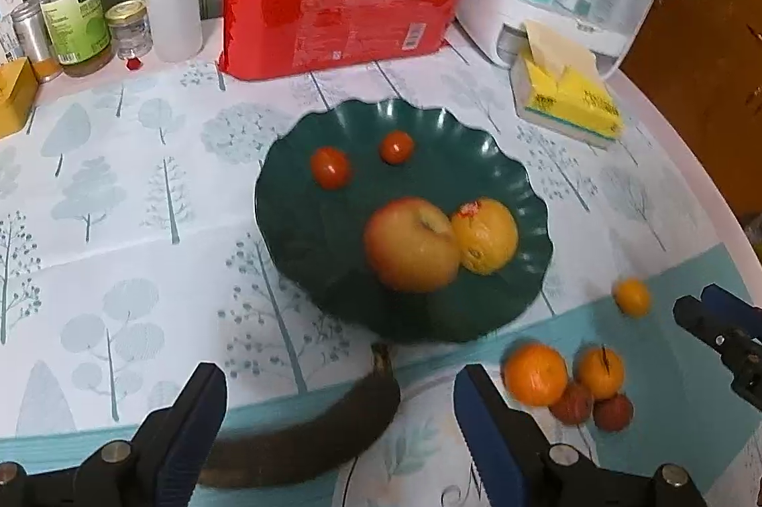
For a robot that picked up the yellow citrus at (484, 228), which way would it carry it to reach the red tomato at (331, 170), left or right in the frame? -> left
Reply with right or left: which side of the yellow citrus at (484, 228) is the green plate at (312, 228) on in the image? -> left
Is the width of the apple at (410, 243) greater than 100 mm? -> nope
